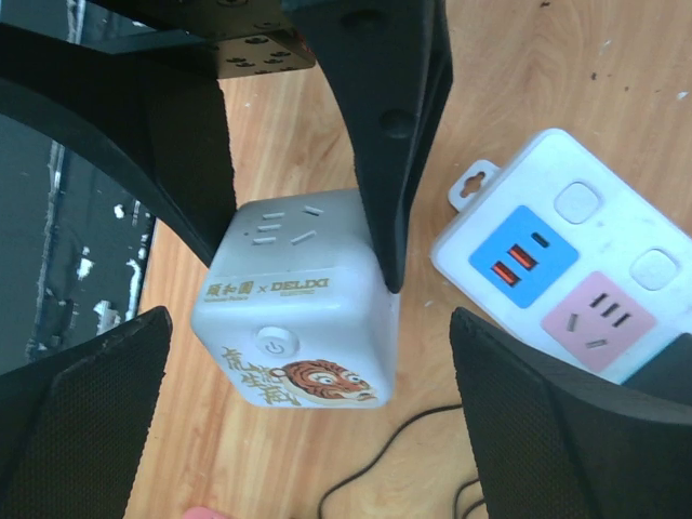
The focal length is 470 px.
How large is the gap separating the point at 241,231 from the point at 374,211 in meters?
0.05

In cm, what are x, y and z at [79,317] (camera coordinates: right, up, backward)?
(-16.8, -3.6, -28.6)

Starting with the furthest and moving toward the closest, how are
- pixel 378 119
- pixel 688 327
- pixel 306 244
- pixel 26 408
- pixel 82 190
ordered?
pixel 82 190
pixel 688 327
pixel 306 244
pixel 378 119
pixel 26 408

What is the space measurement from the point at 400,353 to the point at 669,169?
0.506 feet

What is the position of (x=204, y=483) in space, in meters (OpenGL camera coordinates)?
(-0.089, -0.141, -0.288)

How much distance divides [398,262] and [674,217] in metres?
0.15

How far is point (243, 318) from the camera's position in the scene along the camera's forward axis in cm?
13.4

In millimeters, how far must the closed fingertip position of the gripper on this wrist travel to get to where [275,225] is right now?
34

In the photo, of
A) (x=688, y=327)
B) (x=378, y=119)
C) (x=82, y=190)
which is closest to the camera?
(x=378, y=119)

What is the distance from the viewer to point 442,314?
0.805 ft

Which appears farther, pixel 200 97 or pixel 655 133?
pixel 655 133

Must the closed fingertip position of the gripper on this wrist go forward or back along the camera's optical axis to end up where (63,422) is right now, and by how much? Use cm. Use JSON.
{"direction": "back", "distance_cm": 6.3}

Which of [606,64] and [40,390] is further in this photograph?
[606,64]

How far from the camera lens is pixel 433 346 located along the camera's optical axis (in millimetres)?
249

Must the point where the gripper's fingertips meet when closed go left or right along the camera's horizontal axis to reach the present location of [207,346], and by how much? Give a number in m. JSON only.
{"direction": "left", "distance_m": 0.032}

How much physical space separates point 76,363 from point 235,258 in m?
0.06

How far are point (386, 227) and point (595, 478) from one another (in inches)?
3.20

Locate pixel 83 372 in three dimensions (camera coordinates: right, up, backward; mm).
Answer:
(-54, -23, -94)

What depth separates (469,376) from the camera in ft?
0.41

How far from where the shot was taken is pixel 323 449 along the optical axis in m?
0.27

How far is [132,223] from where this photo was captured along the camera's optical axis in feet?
0.88

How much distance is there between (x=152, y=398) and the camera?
13.1 centimetres

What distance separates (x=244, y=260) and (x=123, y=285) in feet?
0.54

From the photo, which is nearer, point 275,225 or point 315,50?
point 315,50

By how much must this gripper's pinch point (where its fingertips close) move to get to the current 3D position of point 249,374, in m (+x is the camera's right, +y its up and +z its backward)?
(-0.020, -0.019, -0.004)

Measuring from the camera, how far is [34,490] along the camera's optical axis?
3.05 inches

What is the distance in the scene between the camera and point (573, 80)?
0.22 metres
